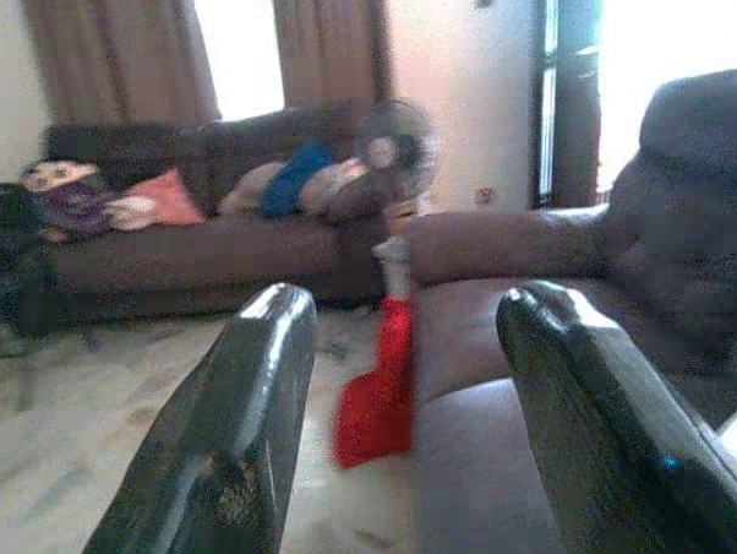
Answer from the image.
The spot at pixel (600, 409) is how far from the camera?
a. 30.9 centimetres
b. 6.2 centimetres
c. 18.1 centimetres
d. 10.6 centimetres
b

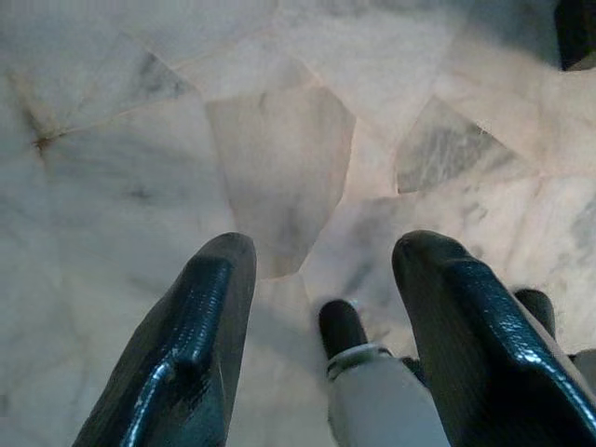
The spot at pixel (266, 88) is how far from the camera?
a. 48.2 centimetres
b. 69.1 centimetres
b

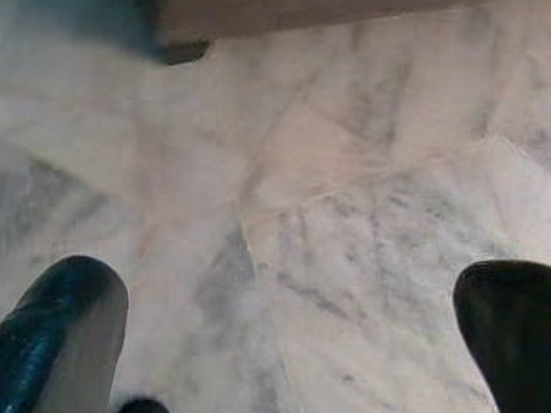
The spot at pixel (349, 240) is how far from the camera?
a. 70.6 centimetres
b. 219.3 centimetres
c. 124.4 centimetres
a

